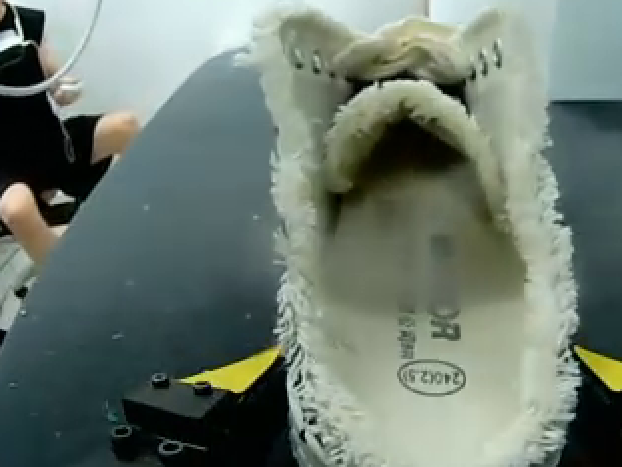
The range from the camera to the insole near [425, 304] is 0.12 m.
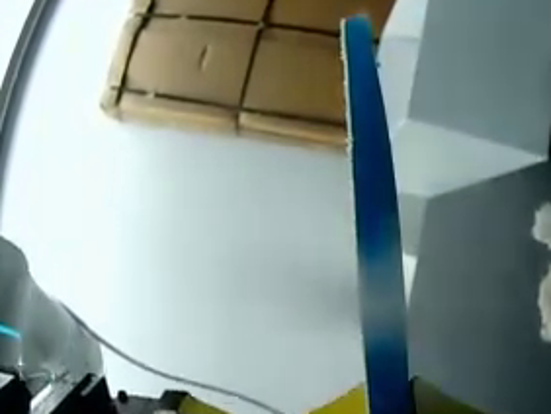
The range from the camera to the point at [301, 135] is 1.43 m.
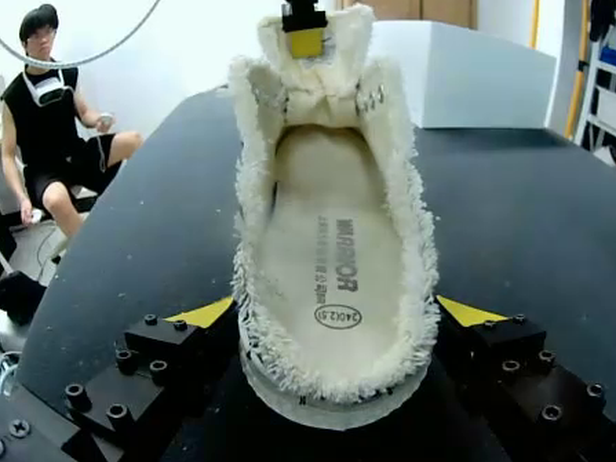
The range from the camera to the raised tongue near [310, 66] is 0.15 m.
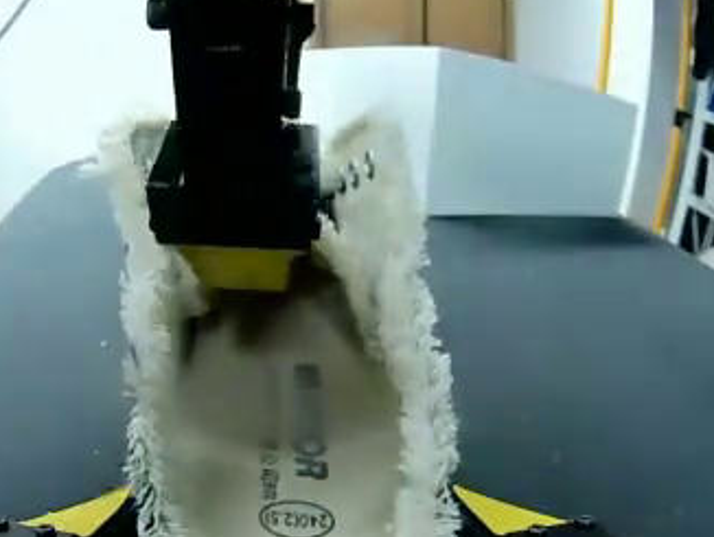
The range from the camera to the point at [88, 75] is 1.20 m.
